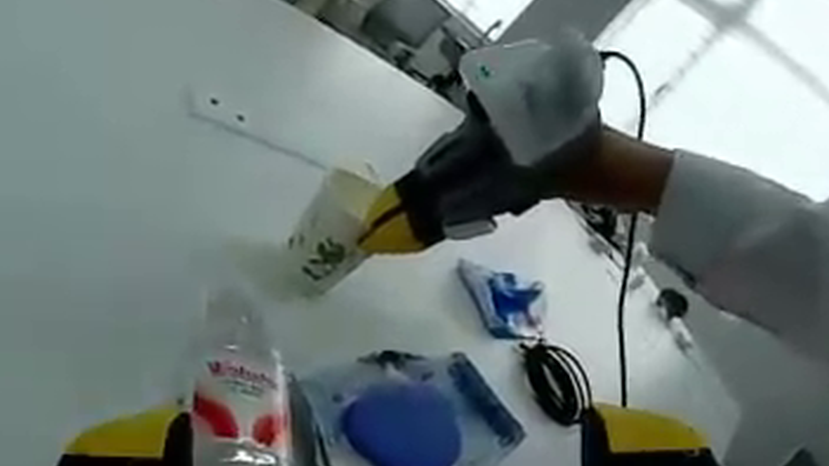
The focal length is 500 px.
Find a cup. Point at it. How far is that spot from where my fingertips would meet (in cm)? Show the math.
Where the fingertips would meet: pixel (377, 387), depth ≈ 12.4 cm
Cup: pixel (321, 243), depth ≈ 35.8 cm
Forward = object depth - fingertip depth = 35.8 - 12.4 = 23.4 cm
Right of the fingertips ≈ -4.5 cm
Down from the fingertips ≈ -1.6 cm
Straight-line distance = √(forward² + right² + down²) = √(23.4² + (-4.5)² + (-1.6)²) = 23.9 cm
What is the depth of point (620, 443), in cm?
8.4
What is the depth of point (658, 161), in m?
0.295
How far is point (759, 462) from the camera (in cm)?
149.0
